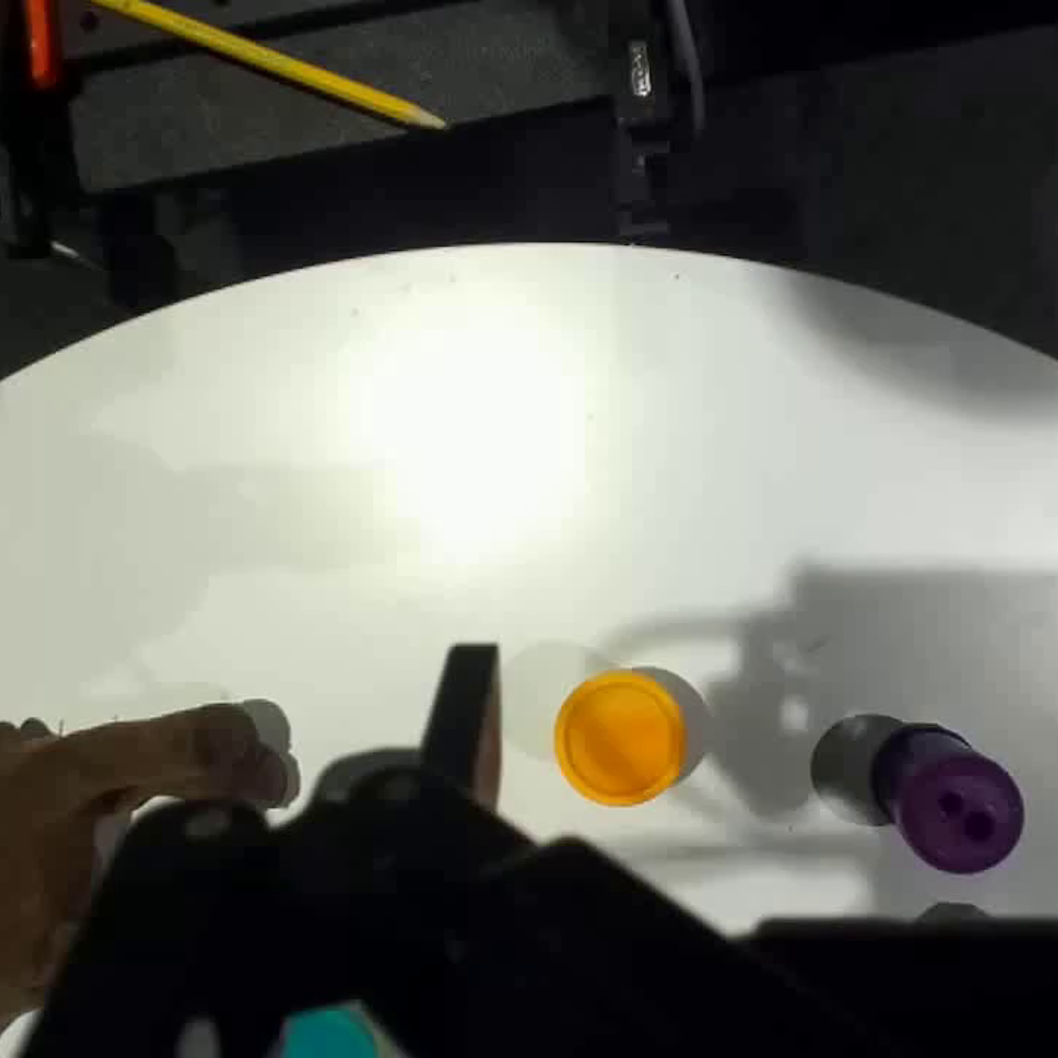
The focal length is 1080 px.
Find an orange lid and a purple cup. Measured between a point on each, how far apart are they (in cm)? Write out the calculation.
Orange lid: at (620, 736), depth ≈ 40.1 cm
Purple cup: at (952, 808), depth ≈ 40.2 cm
Gap in the image plane ≈ 12.7 cm
Depth gap = 40.2 − 40.1 = 0.1 cm
Straight-line distance = √(gap in the image plane² + depth gap²) = √(12.7² + 0.1²) = 12.7 cm
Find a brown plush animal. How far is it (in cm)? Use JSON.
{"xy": [19, 866], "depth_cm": 42.5}
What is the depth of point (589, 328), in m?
0.45
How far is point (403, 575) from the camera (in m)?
0.46
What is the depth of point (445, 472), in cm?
45.8
